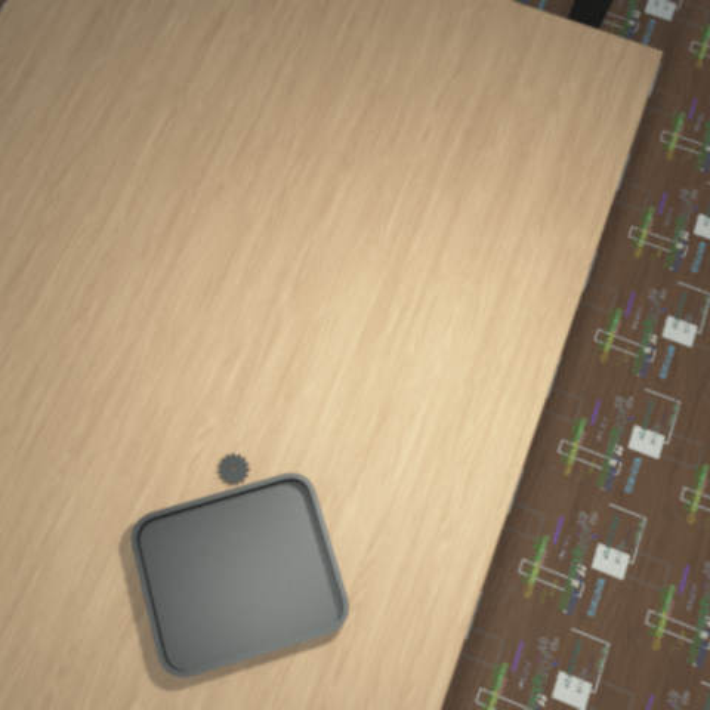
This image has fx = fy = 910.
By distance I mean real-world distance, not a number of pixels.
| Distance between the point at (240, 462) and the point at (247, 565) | 127 mm |
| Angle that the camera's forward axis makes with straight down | 17° |
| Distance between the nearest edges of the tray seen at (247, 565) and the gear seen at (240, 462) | 7 mm |
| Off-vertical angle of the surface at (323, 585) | 90° |
